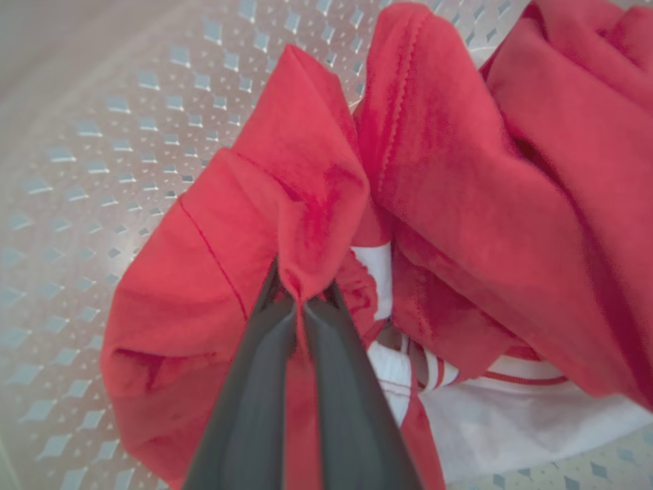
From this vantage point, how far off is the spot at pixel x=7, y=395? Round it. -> approx. 10 cm
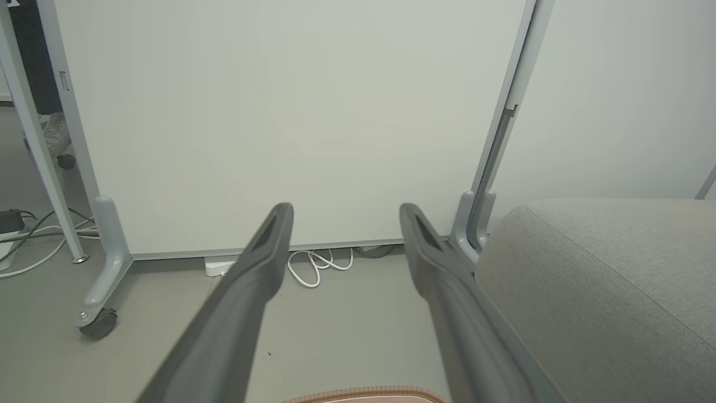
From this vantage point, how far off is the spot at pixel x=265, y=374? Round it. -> approx. 57 cm
